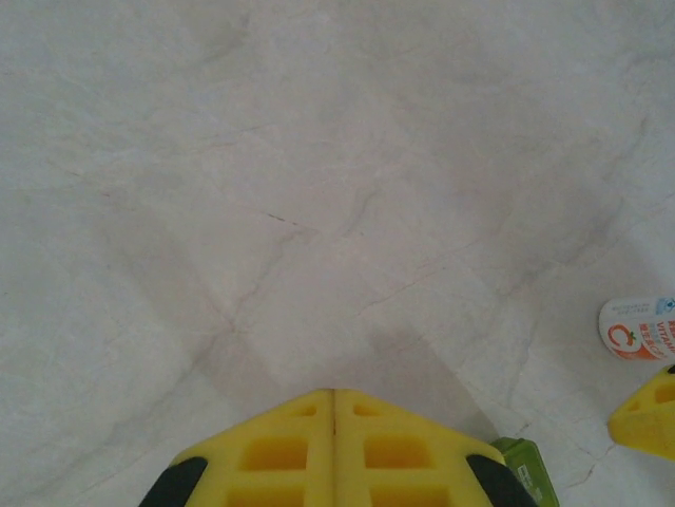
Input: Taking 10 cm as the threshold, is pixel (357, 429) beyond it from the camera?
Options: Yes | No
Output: No
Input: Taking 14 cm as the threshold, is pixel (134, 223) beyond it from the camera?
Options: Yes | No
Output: Yes
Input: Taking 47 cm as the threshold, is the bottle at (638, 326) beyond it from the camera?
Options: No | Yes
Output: No
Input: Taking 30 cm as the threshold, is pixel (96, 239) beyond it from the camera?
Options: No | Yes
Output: No
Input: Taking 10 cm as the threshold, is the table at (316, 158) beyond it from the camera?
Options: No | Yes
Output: Yes
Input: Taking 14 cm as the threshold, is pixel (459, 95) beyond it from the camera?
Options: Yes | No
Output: Yes
